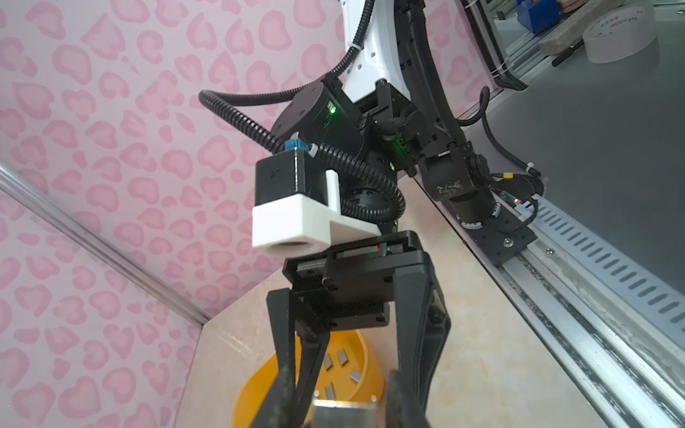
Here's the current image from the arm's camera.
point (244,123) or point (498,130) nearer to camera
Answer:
point (244,123)
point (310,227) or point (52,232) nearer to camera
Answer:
point (310,227)
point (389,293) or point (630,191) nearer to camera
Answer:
point (389,293)
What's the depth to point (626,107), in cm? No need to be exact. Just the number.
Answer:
51
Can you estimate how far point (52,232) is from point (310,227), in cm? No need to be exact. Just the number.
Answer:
89
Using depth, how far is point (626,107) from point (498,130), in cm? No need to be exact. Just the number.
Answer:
21
